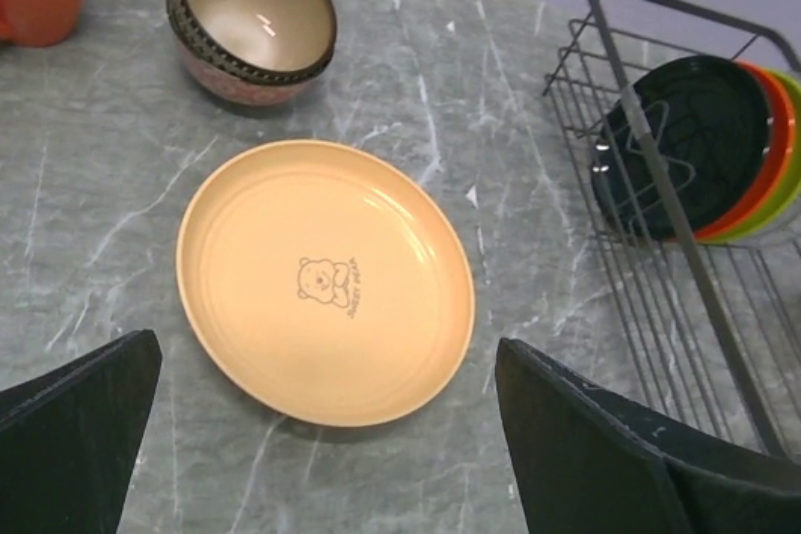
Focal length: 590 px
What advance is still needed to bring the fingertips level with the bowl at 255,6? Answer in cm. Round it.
34cm
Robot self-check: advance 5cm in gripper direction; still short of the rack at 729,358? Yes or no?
yes
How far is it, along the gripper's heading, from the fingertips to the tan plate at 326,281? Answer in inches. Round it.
7in
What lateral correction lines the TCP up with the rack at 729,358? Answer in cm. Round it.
right by 24cm
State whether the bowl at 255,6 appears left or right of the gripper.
left
